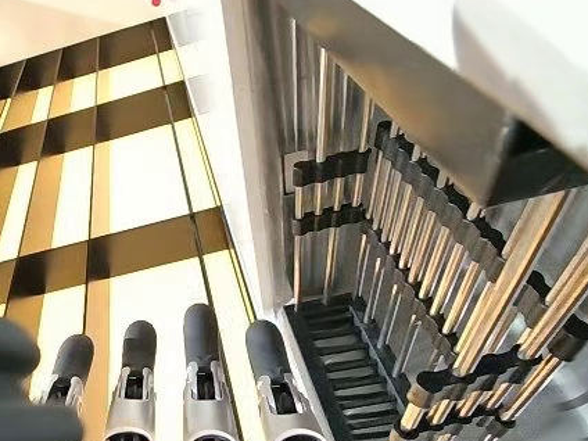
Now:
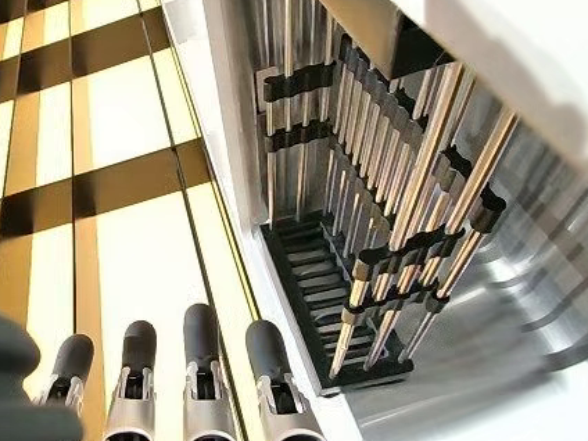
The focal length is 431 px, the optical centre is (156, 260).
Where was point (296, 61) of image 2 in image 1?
[327, 147]
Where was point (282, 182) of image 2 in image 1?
[309, 264]
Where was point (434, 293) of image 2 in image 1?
[498, 416]
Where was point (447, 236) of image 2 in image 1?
[521, 361]
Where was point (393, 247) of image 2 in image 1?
[458, 372]
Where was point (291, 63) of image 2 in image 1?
[324, 149]
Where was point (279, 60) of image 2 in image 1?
[309, 144]
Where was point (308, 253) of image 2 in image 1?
[337, 339]
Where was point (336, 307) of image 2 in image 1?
[372, 409]
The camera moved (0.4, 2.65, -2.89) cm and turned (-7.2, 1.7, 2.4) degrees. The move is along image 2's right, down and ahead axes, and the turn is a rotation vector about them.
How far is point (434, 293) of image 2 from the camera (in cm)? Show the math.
Match in image 1: (498, 416)
Lens distortion: too large to triangulate
Depth ≈ 30.0 cm
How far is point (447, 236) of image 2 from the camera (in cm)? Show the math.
Match in image 1: (521, 361)
Lens distortion: too large to triangulate
Depth ≈ 24.3 cm
